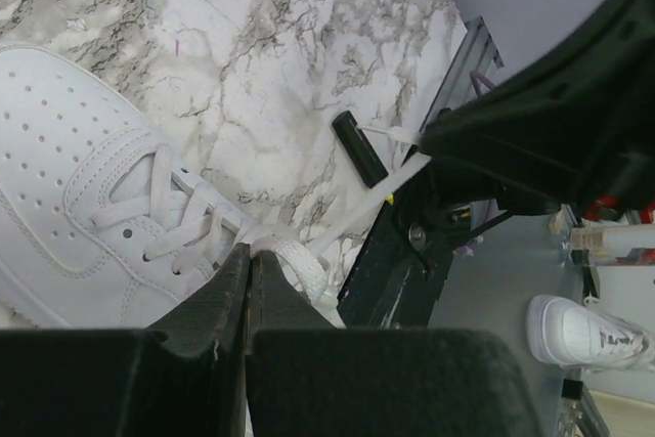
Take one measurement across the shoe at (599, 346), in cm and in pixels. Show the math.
Actual size ≈ 8.5 cm
Endpoints: (595, 370), (607, 314)
Apparent size = sqrt((607 - 595)^2 + (370 - 314)^2) = 57 px
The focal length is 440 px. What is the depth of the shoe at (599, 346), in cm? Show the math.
Depth = focal length * actual size / apparent size = 440 * 8.5 / 57 = 65.6 cm
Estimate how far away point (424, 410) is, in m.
0.030
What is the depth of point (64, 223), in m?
0.182
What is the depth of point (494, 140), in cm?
22.2
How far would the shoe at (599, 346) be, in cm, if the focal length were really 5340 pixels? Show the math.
Depth = focal length * actual size / apparent size = 5340 * 8.5 / 57 = 796.3 cm
